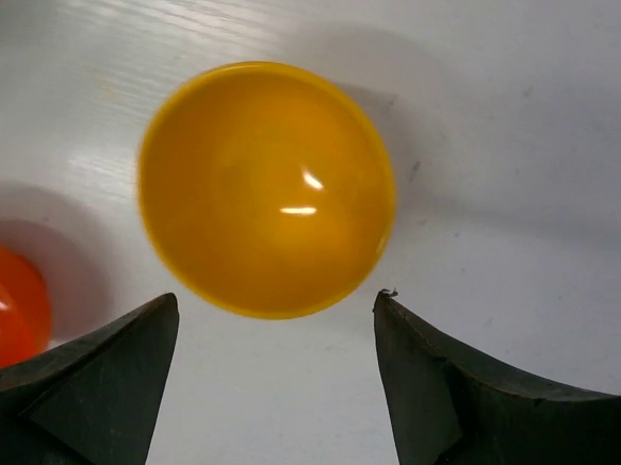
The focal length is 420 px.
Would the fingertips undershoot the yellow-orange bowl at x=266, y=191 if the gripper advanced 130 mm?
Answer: No.
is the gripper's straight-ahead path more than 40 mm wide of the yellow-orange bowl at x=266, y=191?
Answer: No.
